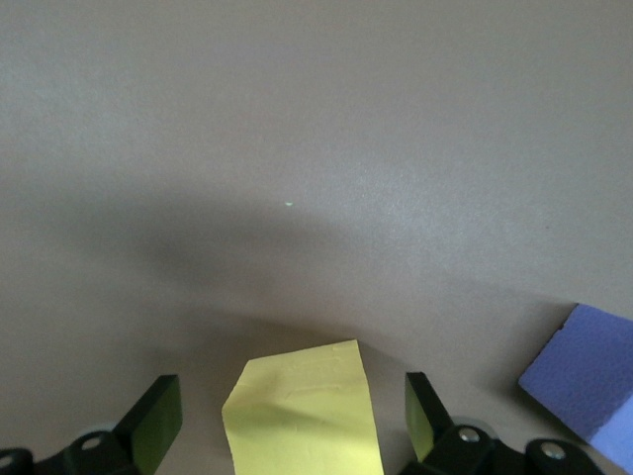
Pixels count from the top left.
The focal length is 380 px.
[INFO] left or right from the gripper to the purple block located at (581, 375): right
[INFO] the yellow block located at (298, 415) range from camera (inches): 5.8
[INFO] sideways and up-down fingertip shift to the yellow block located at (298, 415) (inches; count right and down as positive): (0.1, 0.3)
